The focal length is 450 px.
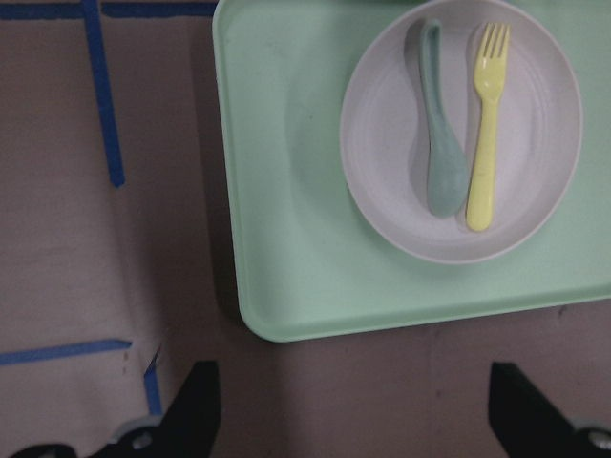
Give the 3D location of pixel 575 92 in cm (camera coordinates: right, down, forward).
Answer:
(21.1, -11.0, 35.8)

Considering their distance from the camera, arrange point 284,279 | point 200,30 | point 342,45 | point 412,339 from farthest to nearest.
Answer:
point 412,339 → point 284,279 → point 342,45 → point 200,30

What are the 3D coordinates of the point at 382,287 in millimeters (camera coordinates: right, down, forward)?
(57, 49, 373)

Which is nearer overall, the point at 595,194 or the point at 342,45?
the point at 342,45

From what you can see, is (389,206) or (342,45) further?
(389,206)

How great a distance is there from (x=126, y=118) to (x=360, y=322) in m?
0.24

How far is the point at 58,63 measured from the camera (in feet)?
0.96

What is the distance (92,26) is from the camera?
0.29 m

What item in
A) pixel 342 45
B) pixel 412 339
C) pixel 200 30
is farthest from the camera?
pixel 412 339

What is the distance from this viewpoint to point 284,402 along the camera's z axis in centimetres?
37.3

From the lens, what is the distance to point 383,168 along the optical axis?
0.35 m

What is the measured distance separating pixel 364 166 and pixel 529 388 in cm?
24.8

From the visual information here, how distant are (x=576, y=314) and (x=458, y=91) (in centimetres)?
24.6

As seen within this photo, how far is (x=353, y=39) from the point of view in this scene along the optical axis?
330 millimetres

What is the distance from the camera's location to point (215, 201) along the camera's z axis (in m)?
0.33

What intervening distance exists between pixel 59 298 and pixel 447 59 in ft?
1.12

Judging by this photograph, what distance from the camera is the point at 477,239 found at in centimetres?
38.2

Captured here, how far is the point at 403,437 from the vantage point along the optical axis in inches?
16.01

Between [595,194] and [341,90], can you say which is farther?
[595,194]

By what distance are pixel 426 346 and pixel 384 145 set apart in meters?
0.18

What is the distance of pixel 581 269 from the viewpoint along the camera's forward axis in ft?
1.36

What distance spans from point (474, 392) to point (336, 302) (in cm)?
16.7

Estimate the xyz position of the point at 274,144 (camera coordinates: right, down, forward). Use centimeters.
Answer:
(-2.9, -6.3, 33.2)
